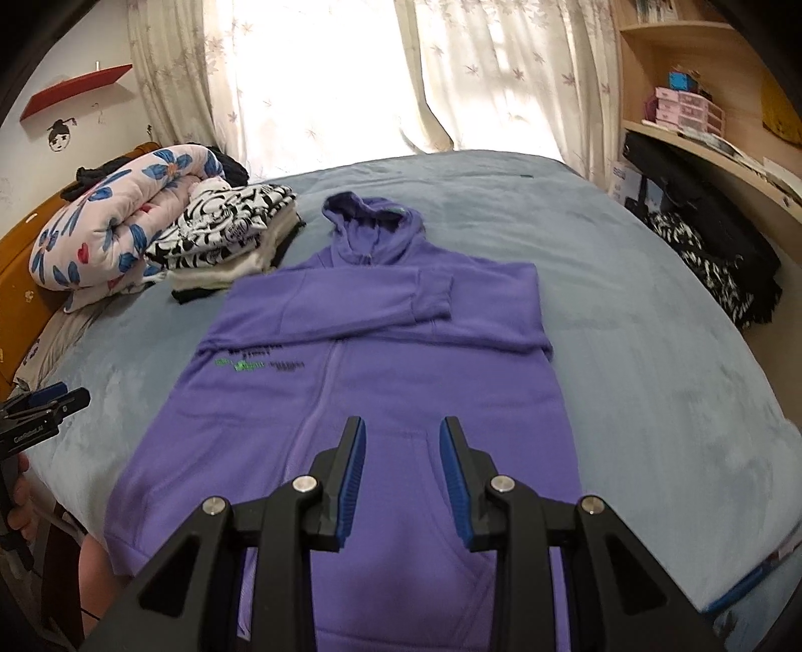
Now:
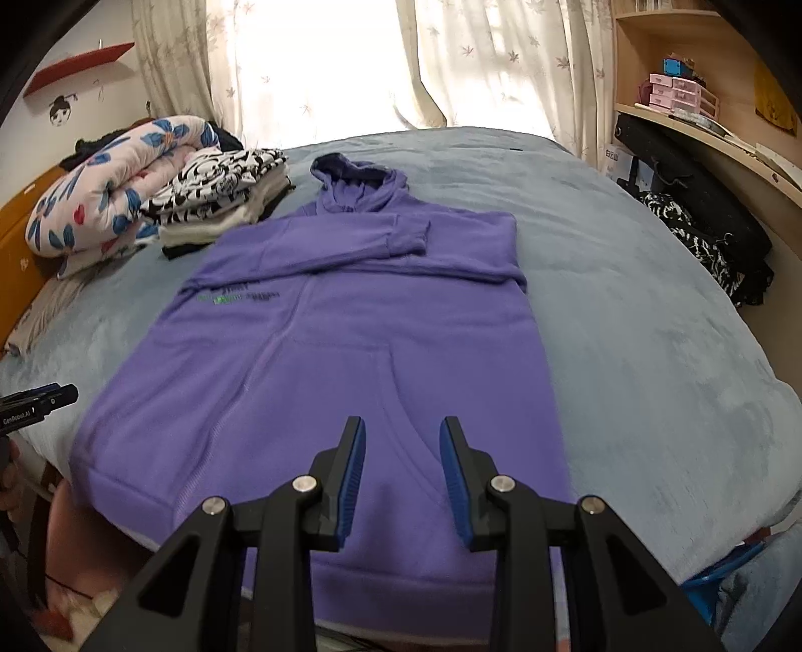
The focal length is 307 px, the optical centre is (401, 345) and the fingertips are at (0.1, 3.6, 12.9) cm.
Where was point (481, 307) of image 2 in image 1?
[510, 384]
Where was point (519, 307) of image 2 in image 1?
[547, 383]
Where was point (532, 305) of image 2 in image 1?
[558, 377]
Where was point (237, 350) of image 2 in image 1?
[270, 432]
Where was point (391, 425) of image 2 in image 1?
[428, 503]
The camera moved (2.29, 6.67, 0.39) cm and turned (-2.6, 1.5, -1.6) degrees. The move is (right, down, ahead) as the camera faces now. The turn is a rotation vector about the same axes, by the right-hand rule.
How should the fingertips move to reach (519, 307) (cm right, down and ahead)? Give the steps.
In image 1: (547, 383)
Lens distortion: too large to triangulate
Depth by eye ≈ 28.2 cm
Right of the camera ≈ 11.5 cm
Down from the camera ≈ -3.7 cm
Offset = (right, down, depth) - fingertips = (11.5, -3.7, 28.2) - (0.1, 3.6, 12.9) = (11.4, -7.3, 15.3) cm
Would the fingertips close on that exact spot? no
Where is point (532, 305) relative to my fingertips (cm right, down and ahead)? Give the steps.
In image 1: (558, 377)
Lens distortion: too large to triangulate
Depth by eye ≈ 30.4 cm
Right of the camera ≈ 13.9 cm
Down from the camera ≈ -4.2 cm
Offset = (right, down, depth) - fingertips = (13.9, -4.2, 30.4) - (0.1, 3.6, 12.9) = (13.8, -7.8, 17.5) cm
Would the fingertips close on that exact spot? no
